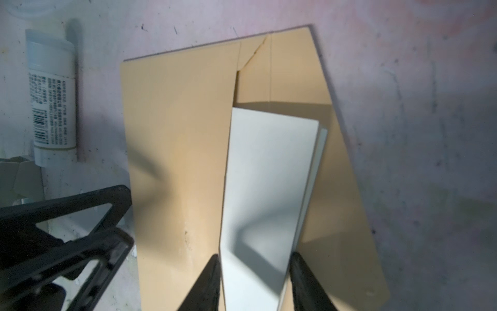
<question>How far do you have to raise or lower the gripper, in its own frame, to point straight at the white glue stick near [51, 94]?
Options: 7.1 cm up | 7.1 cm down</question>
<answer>7.1 cm up</answer>
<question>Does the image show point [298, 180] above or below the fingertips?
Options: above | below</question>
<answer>above</answer>
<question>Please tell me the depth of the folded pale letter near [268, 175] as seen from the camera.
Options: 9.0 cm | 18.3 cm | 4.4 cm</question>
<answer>9.0 cm</answer>
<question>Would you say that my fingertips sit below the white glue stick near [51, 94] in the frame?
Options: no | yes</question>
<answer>yes</answer>
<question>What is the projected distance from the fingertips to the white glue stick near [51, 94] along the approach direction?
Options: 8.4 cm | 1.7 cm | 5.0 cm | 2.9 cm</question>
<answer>8.4 cm</answer>
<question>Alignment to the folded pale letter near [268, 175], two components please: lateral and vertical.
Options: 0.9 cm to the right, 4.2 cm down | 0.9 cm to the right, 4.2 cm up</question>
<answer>0.9 cm to the right, 4.2 cm up</answer>
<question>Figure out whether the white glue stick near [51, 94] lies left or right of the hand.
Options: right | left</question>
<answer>left</answer>
